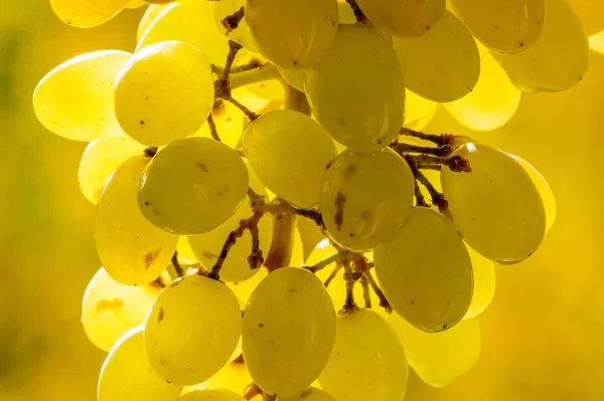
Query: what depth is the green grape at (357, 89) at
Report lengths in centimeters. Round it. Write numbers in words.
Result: sixteen centimetres
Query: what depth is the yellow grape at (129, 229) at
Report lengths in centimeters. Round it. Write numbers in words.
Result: eighteen centimetres
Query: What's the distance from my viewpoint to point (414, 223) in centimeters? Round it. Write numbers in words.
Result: seventeen centimetres
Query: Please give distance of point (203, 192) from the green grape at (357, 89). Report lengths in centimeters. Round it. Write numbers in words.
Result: three centimetres
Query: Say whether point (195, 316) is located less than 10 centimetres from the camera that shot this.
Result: nope
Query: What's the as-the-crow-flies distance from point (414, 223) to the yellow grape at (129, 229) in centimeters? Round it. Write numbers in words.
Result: five centimetres
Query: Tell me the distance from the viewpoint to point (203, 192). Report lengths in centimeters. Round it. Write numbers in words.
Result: seventeen centimetres
